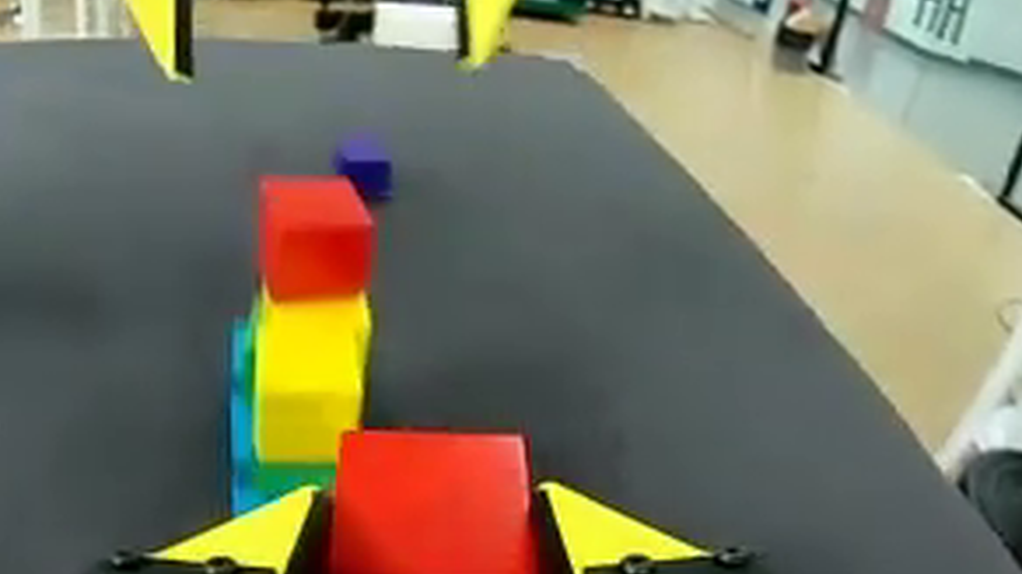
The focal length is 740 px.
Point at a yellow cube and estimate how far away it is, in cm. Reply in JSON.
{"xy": [313, 348], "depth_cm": 21.3}
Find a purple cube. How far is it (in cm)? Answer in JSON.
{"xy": [369, 162], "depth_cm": 45.9}
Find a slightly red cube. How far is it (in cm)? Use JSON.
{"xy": [428, 505], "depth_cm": 10.5}
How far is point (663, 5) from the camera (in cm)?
444.8
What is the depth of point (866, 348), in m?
1.72
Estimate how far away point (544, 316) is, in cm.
39.4
